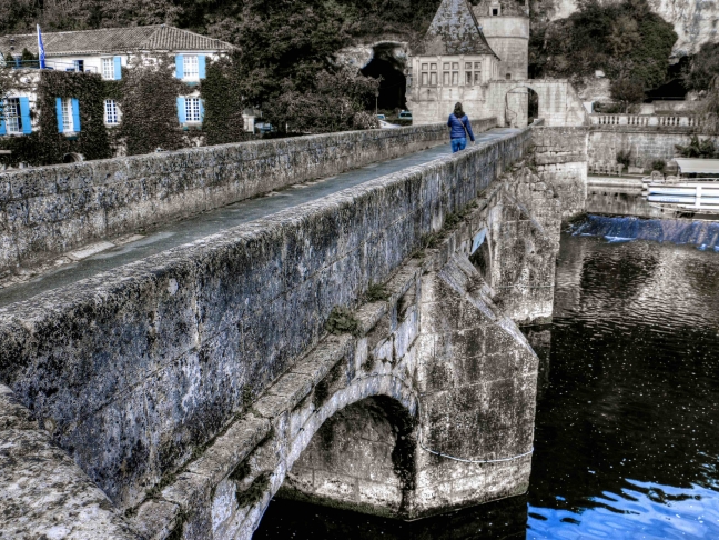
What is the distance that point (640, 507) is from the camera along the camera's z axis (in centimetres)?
1002

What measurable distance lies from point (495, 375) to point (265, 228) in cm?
578

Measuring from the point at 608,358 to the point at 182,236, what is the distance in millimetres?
11117

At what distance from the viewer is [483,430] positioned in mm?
9389

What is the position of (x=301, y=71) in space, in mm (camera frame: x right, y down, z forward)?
(-2770, -9417, 35080)

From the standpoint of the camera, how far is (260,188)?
403 inches

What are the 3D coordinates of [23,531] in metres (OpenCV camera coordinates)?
(-0.76, 0.59, 1.68)

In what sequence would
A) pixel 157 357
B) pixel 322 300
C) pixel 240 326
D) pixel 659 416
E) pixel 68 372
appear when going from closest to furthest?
pixel 68 372 < pixel 157 357 < pixel 240 326 < pixel 322 300 < pixel 659 416

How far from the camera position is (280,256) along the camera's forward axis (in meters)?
4.30

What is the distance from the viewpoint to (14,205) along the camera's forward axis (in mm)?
5743

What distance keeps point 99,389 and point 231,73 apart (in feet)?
100

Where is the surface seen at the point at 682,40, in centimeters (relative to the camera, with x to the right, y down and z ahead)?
(2012, -1425, 4575)

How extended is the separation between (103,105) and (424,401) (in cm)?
2606

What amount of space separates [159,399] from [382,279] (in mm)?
3577

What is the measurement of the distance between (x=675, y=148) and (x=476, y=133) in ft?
55.7

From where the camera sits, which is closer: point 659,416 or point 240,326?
point 240,326

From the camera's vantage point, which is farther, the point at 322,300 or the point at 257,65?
the point at 257,65

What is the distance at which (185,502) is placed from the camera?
318cm

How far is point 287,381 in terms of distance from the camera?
442cm

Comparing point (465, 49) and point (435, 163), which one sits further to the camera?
point (465, 49)

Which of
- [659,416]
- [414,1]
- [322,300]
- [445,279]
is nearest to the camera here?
[322,300]

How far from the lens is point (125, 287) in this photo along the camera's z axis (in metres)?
2.98

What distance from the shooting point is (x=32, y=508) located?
1.75 m
